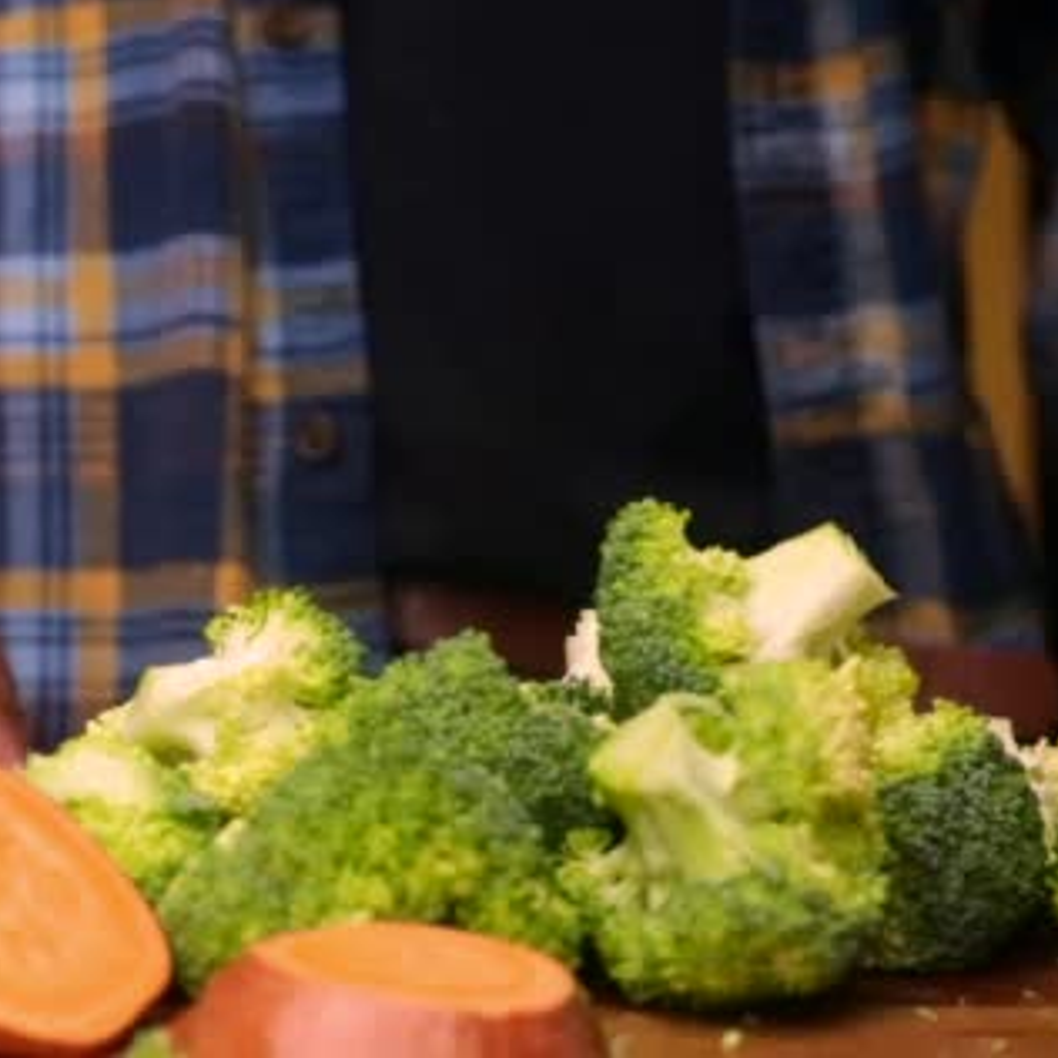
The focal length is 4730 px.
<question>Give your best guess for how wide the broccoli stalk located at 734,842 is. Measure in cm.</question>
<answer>5.3 cm</answer>
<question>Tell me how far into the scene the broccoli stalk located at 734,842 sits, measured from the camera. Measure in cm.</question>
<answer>81.9 cm</answer>
